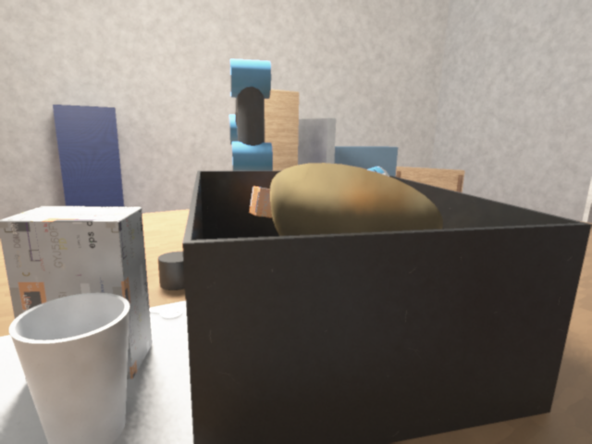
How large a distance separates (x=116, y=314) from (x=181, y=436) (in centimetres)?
10.9

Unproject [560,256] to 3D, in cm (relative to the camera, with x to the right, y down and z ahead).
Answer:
(20.2, 2.7, 27.9)

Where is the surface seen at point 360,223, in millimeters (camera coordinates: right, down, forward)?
(59, 1, 332)

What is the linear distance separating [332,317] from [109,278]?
20.7 centimetres

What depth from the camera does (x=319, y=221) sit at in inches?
13.54

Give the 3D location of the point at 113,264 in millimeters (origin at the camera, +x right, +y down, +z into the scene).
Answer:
(-161, 37, 321)

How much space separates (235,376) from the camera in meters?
0.238

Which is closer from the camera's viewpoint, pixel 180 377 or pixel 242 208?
pixel 180 377

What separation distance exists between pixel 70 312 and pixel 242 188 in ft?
1.151

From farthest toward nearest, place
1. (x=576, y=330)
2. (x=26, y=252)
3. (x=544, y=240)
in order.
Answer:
(x=576, y=330) > (x=26, y=252) > (x=544, y=240)

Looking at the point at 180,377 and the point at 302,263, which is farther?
the point at 180,377

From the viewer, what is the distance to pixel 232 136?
93.3 cm

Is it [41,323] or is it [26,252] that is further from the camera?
[26,252]

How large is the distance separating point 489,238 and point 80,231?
12.85 inches

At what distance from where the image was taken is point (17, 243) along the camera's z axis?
31.1cm

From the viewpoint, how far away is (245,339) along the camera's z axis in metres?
0.234

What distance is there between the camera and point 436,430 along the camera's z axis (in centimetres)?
29.2

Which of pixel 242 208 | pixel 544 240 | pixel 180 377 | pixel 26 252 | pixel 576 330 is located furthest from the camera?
pixel 242 208

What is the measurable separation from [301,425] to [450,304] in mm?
138

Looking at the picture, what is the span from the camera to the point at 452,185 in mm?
2328

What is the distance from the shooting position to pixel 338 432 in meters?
0.269

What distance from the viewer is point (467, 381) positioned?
0.288 m

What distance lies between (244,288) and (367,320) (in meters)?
0.090
